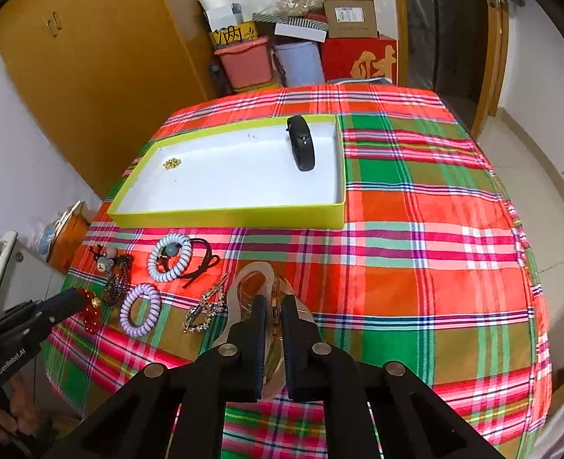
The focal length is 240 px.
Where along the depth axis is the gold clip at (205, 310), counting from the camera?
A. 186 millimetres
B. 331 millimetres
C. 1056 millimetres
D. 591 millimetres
A. 186 millimetres
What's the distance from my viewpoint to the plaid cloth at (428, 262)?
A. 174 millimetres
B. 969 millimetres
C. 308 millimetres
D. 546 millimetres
A. 174 millimetres
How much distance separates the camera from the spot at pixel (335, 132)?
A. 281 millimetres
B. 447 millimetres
A. 281 millimetres
